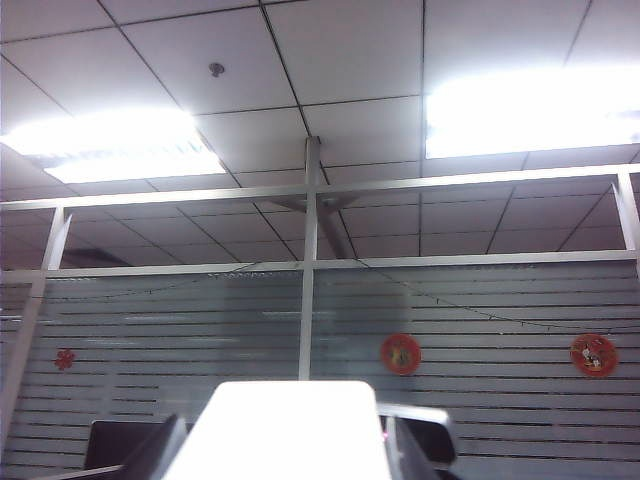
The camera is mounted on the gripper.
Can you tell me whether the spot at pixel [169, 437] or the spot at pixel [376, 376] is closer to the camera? the spot at pixel [169, 437]
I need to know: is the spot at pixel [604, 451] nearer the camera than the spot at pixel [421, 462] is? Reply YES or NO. NO
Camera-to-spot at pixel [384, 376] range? around 94.9 cm
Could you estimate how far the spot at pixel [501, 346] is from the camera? around 93.0 cm
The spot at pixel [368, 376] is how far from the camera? around 95.9 cm
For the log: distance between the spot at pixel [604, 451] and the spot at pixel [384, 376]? around 41.4 cm
